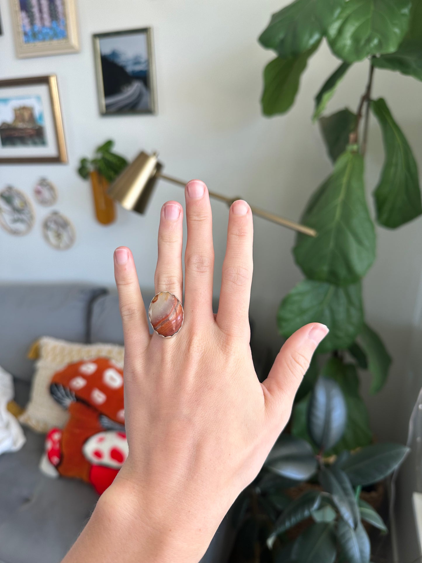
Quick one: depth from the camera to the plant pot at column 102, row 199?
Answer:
Around 139.3 cm
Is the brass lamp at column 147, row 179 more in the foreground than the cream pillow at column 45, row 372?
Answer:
Yes
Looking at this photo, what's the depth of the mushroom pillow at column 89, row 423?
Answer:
Around 110.0 cm
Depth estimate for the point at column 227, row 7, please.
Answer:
Around 111.1 cm
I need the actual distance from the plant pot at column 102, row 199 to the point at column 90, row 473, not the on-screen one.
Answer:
Around 84.0 cm
